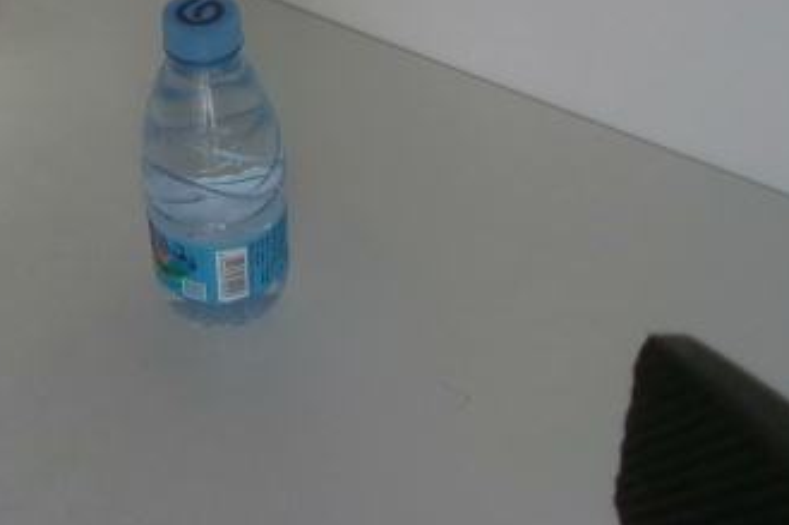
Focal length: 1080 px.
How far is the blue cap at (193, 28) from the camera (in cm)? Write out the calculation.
Real span ≈ 3.0 cm
Endpoints: (164, 28), (241, 28)
Apparent span = 241 - 164 = 77 px
Distance from the camera = focal length * real span / apparent span = 1080 * 3.0 / 77 = 42.1 cm
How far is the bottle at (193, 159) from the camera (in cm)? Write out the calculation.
Real span ≈ 5.9 cm
Endpoints: (144, 162), (283, 154)
Apparent span = sqrt((283 - 144)^2 + (162 - 154)^2) = 139 px
Distance from the camera = focal length * real span / apparent span = 1080 * 5.9 / 139 = 45.8 cm
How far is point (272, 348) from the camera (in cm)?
50.0
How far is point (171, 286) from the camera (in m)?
0.49
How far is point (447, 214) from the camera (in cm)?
56.4
